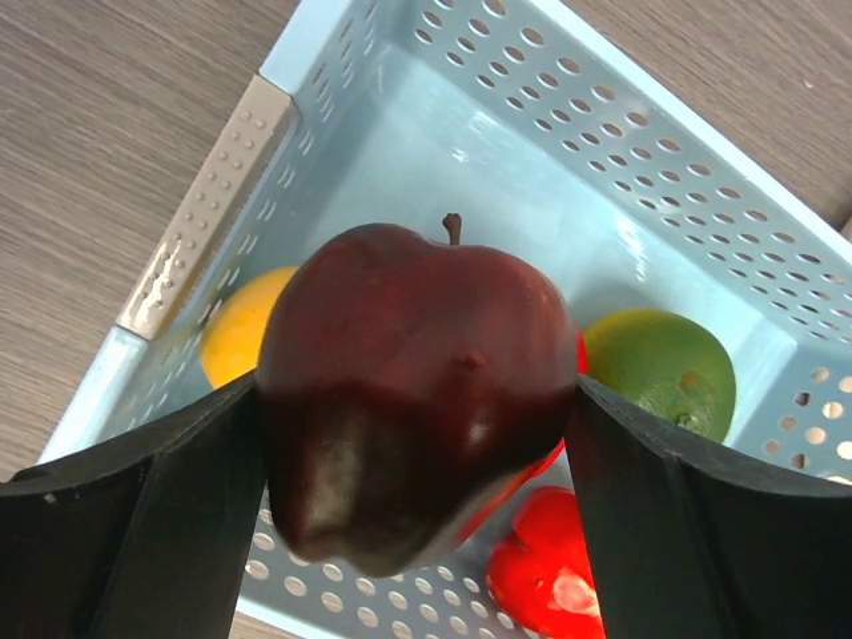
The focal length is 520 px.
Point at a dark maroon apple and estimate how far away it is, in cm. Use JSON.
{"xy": [416, 373], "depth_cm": 9.9}
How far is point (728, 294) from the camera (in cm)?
26.7
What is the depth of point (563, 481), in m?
0.267
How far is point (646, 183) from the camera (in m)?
0.211
